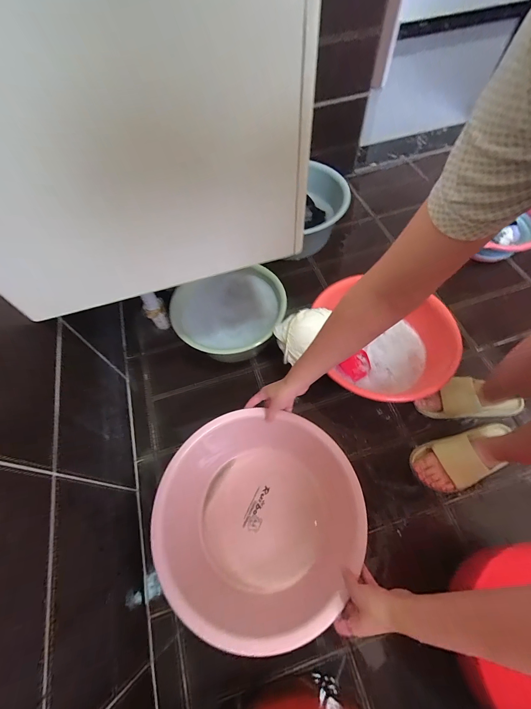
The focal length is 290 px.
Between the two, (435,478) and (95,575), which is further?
(435,478)

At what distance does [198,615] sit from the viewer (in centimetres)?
42.4

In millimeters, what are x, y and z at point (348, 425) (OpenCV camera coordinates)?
(214, 183, 753)

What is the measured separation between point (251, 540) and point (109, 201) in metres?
0.62

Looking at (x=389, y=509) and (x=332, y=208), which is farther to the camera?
(x=332, y=208)

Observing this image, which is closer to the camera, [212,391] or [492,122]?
[492,122]

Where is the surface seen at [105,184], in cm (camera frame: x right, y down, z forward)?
(-19.4, -20.6, 35.6)

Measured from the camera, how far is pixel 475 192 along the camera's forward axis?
22.2 centimetres

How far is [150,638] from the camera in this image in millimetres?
554

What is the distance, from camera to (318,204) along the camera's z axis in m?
1.04

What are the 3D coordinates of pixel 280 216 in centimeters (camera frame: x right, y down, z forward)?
(2.6, -23.7, 50.4)

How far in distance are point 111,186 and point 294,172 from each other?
0.27m

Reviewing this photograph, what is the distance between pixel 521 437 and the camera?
1.824 ft

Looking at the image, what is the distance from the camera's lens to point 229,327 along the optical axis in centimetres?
79.4

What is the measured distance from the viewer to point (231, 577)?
53.7cm

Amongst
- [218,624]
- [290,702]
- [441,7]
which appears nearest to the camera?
[218,624]

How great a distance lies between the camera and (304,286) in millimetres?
1064

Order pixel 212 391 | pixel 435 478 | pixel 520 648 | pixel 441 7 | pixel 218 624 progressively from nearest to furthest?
1. pixel 520 648
2. pixel 218 624
3. pixel 435 478
4. pixel 212 391
5. pixel 441 7

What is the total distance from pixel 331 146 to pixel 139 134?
99.9cm

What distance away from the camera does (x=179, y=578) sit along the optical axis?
45.7 cm

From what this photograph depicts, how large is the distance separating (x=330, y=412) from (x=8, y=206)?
71.1 centimetres

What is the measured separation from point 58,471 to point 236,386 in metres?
0.46

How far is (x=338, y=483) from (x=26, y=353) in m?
0.65
